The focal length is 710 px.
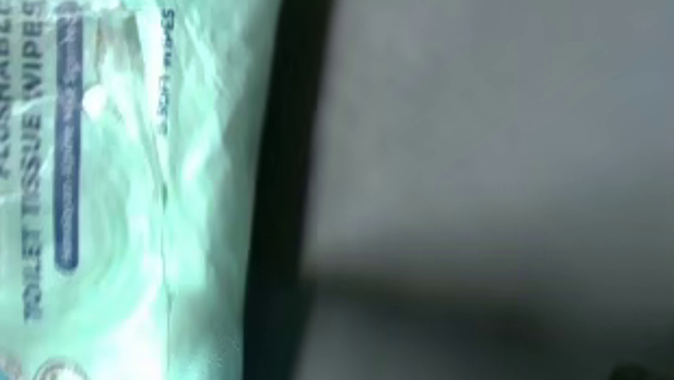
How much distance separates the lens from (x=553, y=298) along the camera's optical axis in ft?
0.42

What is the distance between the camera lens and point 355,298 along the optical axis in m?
0.14

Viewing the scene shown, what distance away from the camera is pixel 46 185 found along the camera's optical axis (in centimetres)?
12.2

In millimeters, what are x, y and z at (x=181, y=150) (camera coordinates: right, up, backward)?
(-26, 7, -116)

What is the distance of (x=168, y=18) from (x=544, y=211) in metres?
0.07

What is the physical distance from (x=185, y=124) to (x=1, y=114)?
0.04m

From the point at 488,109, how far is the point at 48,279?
8.5cm

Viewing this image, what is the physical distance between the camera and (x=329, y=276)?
0.450ft

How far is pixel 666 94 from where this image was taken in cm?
11.8

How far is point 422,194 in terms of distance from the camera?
0.13 metres

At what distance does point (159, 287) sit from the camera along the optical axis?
0.402 feet

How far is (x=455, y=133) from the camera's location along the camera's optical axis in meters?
0.13

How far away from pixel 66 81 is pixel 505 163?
0.253 feet

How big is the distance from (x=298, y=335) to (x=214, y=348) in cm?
2.0

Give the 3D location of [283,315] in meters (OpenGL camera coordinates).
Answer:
(-0.011, -0.025, -0.141)

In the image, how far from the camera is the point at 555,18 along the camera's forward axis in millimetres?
119

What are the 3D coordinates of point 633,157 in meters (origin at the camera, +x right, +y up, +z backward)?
(0.048, 0.005, -0.121)

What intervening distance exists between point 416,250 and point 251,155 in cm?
3.5
